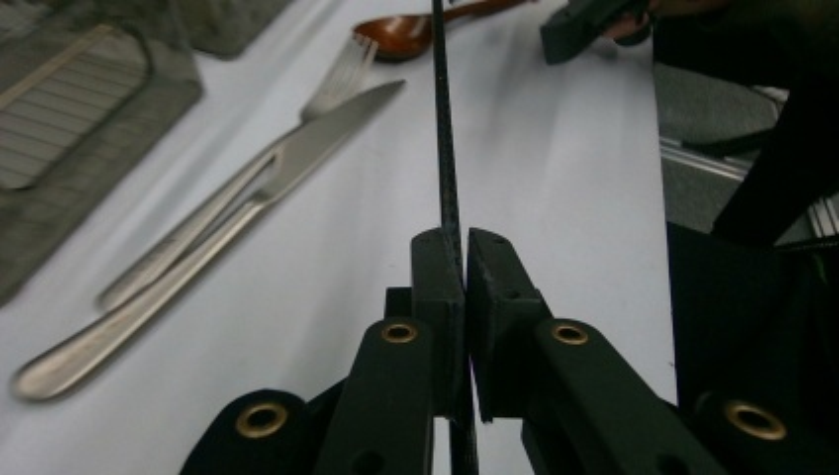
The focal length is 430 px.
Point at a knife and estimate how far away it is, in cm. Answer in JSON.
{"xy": [54, 373], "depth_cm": 15.2}
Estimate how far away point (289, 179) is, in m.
0.21
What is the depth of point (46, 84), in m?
0.16
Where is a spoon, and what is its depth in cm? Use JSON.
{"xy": [400, 32], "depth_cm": 27.6}
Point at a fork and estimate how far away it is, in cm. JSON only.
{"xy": [341, 82], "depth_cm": 25.8}
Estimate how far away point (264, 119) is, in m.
0.24
